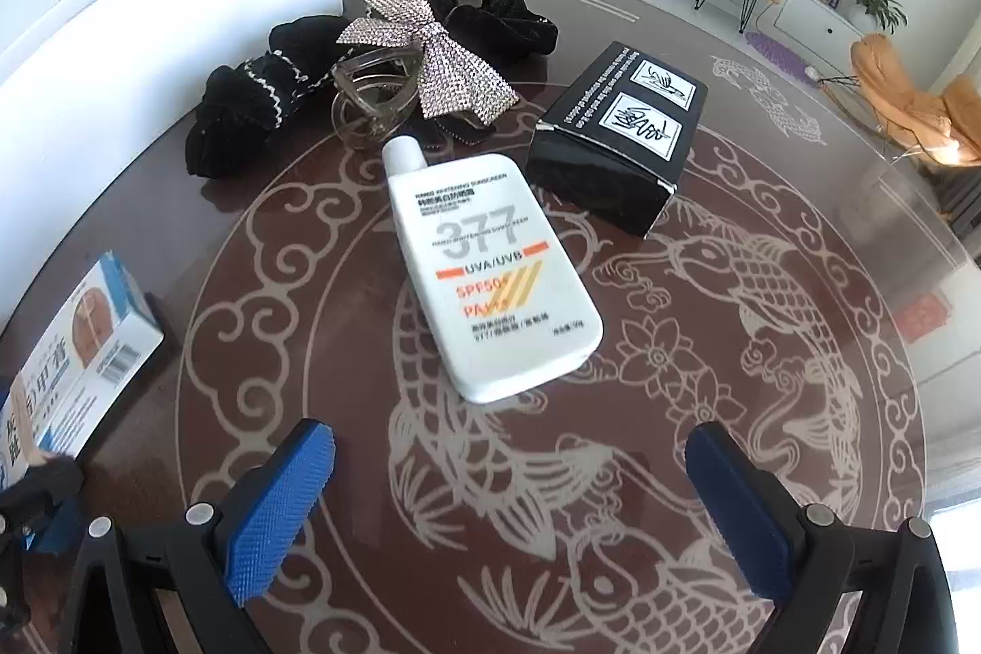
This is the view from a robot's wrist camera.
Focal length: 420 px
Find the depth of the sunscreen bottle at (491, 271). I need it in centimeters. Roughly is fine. 13 centimeters.
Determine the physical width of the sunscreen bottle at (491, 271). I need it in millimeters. 50 millimeters.
